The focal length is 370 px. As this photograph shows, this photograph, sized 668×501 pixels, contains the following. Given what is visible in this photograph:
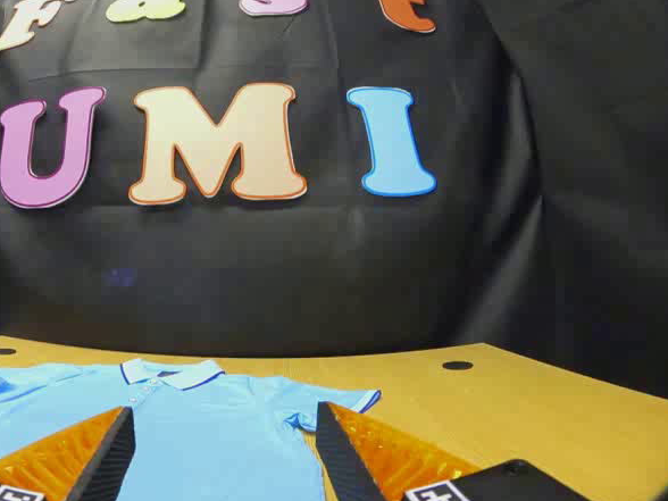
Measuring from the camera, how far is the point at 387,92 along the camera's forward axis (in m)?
0.773

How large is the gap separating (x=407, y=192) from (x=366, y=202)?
97 millimetres

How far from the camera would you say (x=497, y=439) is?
1.055 ft

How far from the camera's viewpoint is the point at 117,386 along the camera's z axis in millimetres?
405

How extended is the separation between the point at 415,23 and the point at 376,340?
928 millimetres

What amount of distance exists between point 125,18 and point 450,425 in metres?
1.147

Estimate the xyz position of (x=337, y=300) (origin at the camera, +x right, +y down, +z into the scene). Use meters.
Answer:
(0.010, 0.111, 0.715)

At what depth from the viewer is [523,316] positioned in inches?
31.38

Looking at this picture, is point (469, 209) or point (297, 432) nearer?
point (297, 432)

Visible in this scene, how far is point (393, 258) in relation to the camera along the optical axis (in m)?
0.739

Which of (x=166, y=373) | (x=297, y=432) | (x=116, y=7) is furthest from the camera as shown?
(x=116, y=7)

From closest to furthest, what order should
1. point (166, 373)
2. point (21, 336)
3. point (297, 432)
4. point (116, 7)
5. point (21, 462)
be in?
point (21, 462) → point (297, 432) → point (166, 373) → point (21, 336) → point (116, 7)

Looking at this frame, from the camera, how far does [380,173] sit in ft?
2.448

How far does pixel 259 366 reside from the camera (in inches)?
24.35

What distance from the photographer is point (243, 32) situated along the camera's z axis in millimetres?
733

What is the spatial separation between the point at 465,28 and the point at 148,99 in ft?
2.988

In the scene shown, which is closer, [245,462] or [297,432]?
[245,462]

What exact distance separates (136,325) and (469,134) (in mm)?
888

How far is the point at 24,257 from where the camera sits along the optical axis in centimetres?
55.9

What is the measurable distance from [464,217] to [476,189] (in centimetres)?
8.6

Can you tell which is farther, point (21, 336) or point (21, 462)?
point (21, 336)

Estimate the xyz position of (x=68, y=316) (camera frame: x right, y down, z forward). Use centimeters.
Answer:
(-54.0, 16.2, 59.6)

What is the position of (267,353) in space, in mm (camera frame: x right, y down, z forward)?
(-124, 234, 690)
